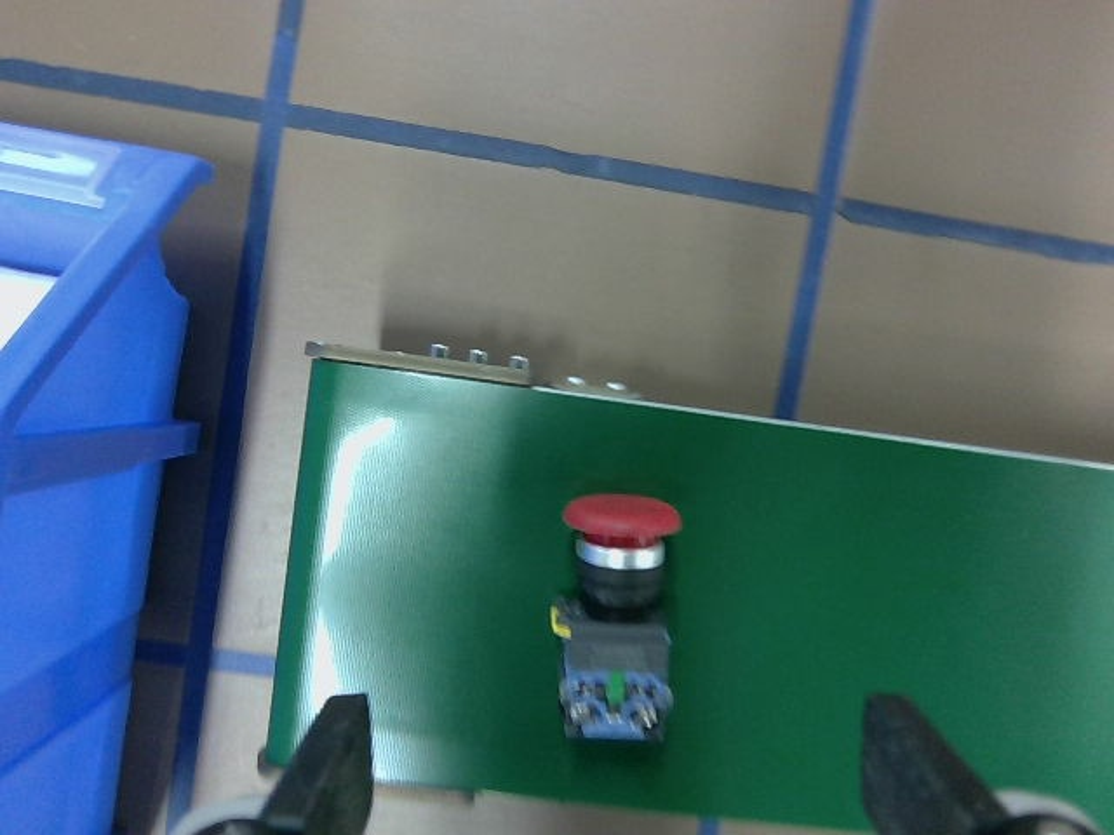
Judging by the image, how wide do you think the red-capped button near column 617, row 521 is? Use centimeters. About 1.8 centimeters.
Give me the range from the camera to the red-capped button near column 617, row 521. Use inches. It's roughly 11.0 inches from the lens.
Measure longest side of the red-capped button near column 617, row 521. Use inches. Best guess, 1.6 inches.
